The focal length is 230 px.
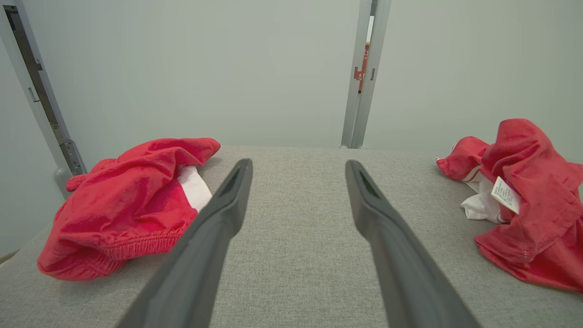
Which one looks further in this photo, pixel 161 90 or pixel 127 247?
pixel 161 90

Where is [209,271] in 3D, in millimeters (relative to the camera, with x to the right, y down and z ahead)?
(-23, 30, 65)

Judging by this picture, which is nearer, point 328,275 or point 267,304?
point 267,304

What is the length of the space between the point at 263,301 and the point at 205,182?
209 mm

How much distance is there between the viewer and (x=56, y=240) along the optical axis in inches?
6.79

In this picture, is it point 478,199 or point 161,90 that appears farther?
point 161,90

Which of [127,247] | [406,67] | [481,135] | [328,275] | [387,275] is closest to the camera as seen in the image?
[387,275]

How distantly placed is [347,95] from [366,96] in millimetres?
63

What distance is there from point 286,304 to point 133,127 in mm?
814

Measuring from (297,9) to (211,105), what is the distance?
1.245ft

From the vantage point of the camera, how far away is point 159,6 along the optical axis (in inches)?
23.49

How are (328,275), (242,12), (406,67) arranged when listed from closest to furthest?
1. (328,275)
2. (242,12)
3. (406,67)

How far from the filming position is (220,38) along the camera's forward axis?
0.638 meters

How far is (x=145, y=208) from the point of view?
0.261m

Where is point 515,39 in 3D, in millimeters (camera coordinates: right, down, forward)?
(655, -364, 634)

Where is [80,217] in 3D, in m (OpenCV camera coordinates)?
(-0.179, 0.046, 0.189)

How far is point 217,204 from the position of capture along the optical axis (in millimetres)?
78

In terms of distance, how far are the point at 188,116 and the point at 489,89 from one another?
38.29 inches

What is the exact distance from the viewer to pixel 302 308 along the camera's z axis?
0.679 feet

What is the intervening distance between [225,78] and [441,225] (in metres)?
0.654

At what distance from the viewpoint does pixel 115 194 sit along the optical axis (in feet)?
0.715

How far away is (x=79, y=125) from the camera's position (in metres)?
0.762

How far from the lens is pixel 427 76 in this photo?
689mm
